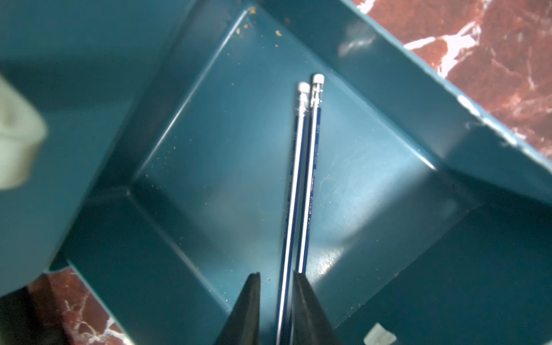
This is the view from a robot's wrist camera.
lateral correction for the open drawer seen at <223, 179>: Left
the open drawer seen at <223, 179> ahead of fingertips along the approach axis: 0.07 m
